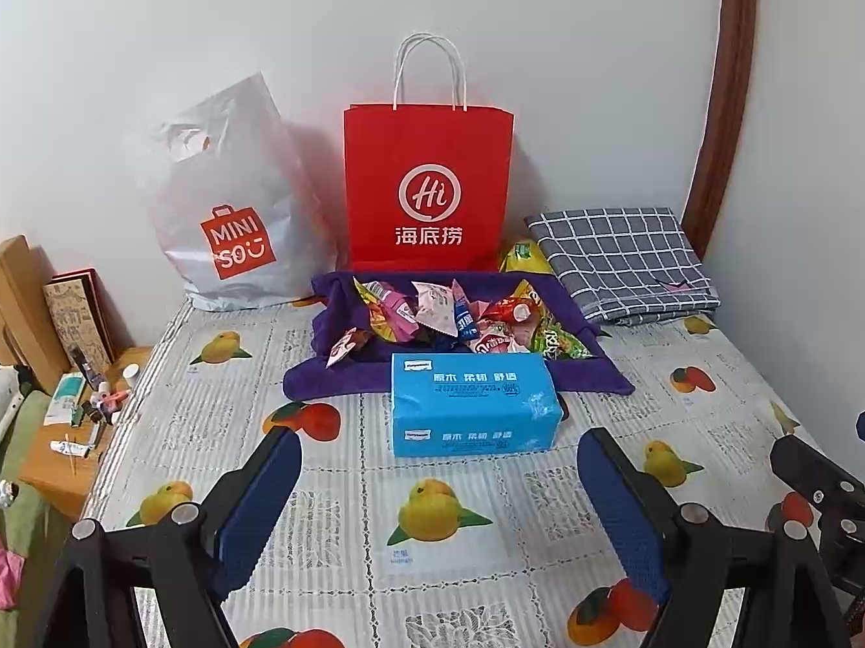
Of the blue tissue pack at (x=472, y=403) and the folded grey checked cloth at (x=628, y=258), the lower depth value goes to the blue tissue pack.
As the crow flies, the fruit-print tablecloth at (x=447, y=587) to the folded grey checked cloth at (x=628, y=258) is 58.7 cm.
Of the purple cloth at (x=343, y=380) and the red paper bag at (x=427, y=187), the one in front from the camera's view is the purple cloth.
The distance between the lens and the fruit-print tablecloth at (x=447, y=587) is 25.2 cm.
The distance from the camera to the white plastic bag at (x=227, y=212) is 44.6 cm.
